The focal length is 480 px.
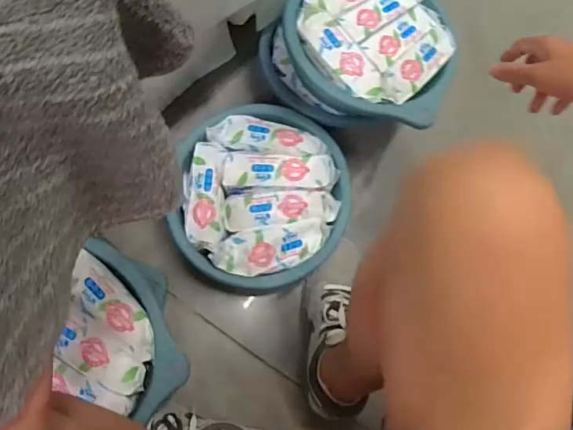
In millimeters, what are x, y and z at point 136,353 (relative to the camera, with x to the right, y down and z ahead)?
(-181, 149, 526)

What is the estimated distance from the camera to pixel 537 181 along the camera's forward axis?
0.27 metres

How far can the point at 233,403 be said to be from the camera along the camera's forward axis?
2.264 ft

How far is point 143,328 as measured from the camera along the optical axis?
535 millimetres

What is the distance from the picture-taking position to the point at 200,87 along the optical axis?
79.5 centimetres

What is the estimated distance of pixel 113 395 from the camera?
50.7 centimetres

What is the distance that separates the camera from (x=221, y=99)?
2.623 ft

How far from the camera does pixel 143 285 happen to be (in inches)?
21.52

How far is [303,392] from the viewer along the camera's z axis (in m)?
0.70

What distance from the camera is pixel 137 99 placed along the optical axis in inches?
7.65
